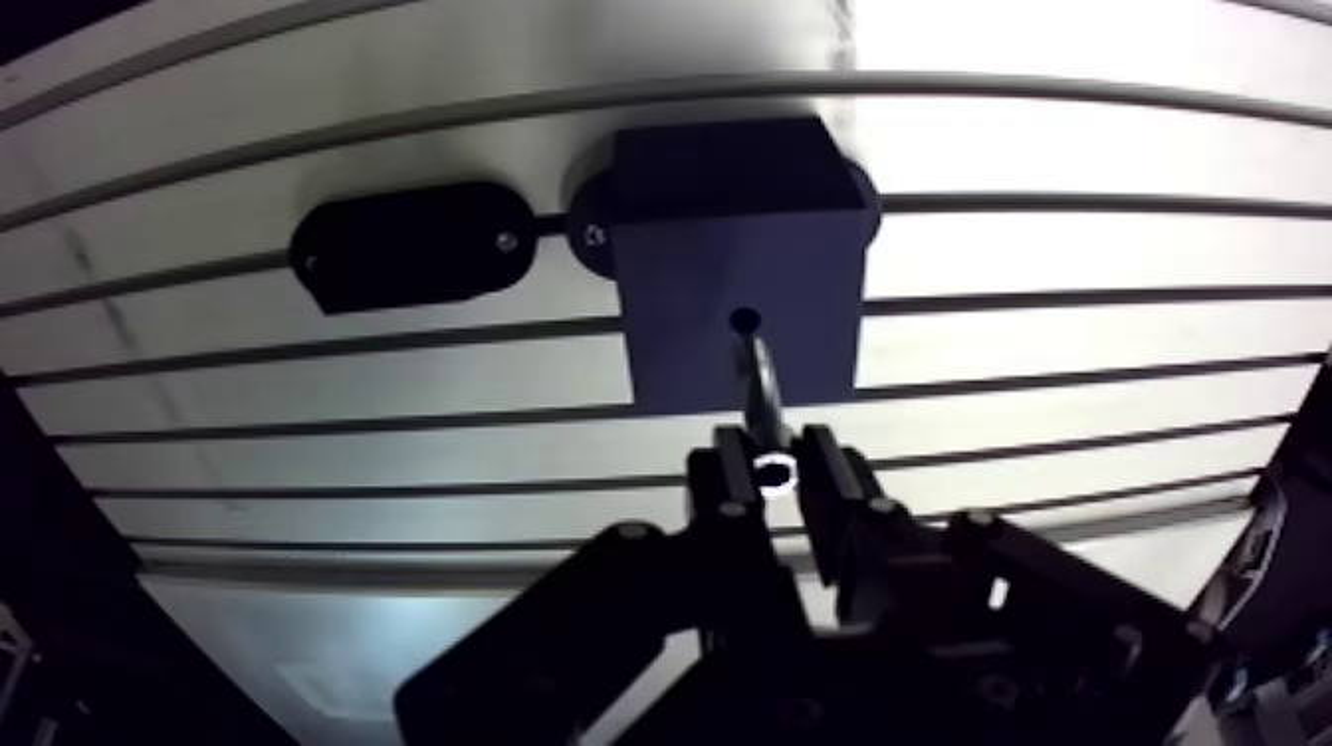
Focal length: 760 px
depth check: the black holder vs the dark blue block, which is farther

black holder

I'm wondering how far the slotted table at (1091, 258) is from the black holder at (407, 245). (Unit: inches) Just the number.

11

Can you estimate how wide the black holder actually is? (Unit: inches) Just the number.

2

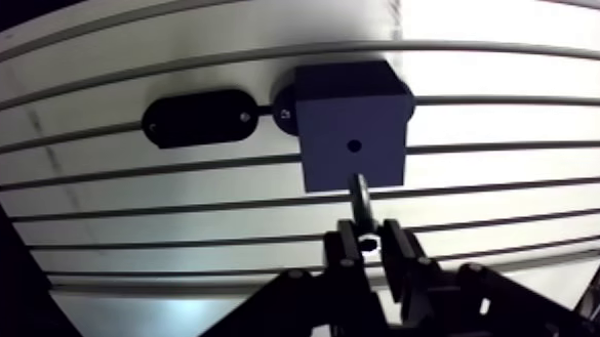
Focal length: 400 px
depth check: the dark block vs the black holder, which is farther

black holder

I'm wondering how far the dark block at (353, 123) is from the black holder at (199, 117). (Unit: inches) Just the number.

5

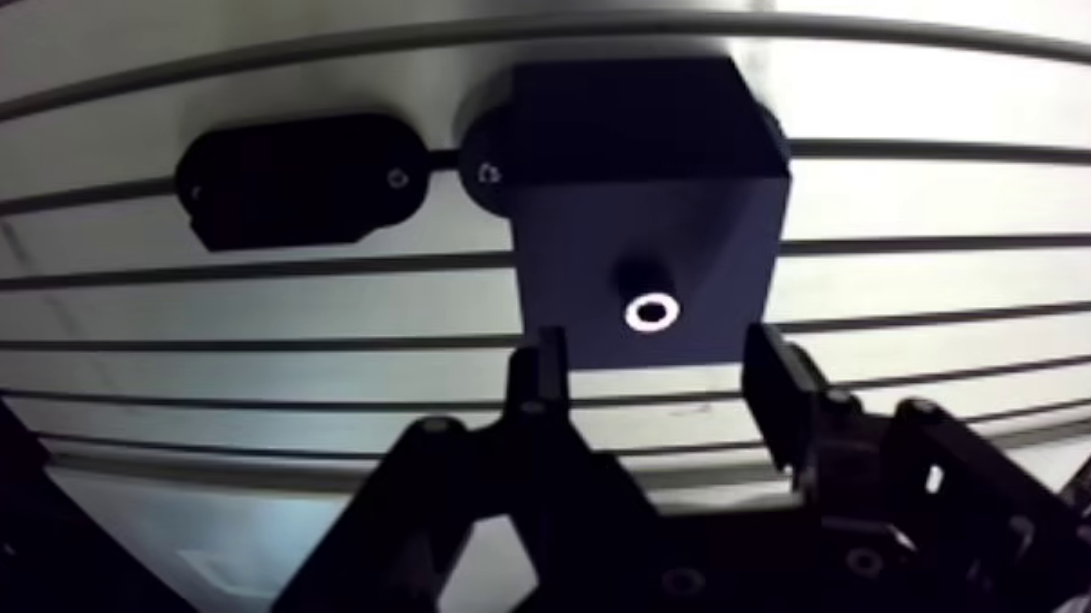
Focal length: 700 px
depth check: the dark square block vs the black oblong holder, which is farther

black oblong holder

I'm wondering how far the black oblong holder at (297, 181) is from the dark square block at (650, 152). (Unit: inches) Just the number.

5

